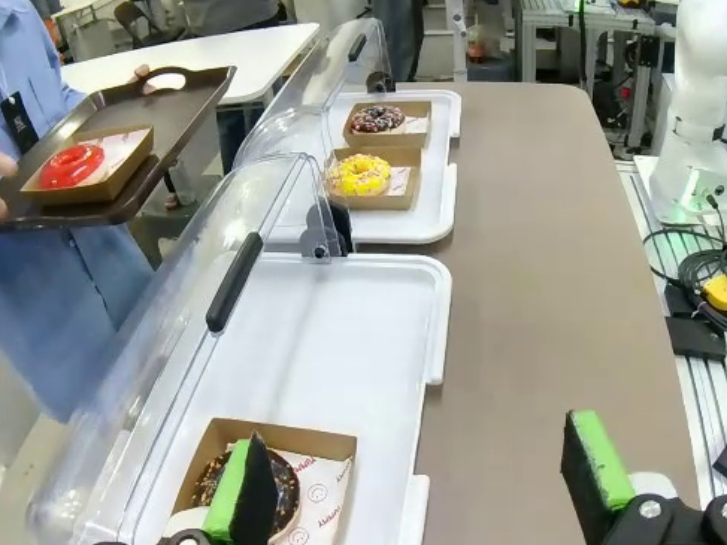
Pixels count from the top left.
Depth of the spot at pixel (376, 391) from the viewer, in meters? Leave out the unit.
0.522
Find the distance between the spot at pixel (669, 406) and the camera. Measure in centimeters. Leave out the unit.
46.8
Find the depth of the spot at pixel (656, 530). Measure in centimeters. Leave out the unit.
8.2
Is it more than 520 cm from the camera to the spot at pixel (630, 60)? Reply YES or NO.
NO
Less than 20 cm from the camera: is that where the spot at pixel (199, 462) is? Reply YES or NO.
NO
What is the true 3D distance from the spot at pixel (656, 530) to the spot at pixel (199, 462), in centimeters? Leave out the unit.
43.9
